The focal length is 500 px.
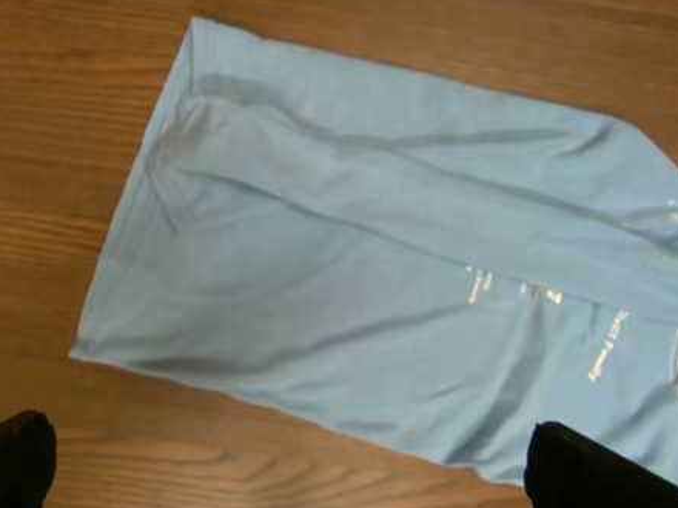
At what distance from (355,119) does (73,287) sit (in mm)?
245

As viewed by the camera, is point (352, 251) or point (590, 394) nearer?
point (352, 251)

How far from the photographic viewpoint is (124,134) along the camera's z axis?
35.6cm

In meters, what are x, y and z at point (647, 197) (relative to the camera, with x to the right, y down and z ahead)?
(0.235, -0.043, 0.404)

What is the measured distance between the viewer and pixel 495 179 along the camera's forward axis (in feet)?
1.280

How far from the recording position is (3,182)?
34.8 cm

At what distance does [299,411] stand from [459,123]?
0.820 ft

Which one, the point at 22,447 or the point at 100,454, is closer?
the point at 22,447

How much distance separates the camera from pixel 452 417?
398mm

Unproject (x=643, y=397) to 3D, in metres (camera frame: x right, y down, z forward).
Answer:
(0.240, 0.114, 0.414)

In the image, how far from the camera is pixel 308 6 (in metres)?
0.367

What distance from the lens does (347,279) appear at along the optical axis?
0.381 metres

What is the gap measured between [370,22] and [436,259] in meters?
0.182

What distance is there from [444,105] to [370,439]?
26.1cm

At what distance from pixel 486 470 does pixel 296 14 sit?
378 millimetres

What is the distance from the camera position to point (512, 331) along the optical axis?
39.9 centimetres

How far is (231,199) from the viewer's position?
36.8cm

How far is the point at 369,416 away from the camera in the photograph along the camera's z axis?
15.36 inches

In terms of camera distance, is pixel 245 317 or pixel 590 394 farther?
pixel 590 394

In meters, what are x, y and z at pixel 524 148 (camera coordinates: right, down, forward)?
(0.139, -0.079, 0.391)

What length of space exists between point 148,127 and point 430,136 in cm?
20.9

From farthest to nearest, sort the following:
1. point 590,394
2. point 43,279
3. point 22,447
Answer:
point 590,394, point 43,279, point 22,447

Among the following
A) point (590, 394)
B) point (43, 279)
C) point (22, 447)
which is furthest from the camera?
point (590, 394)
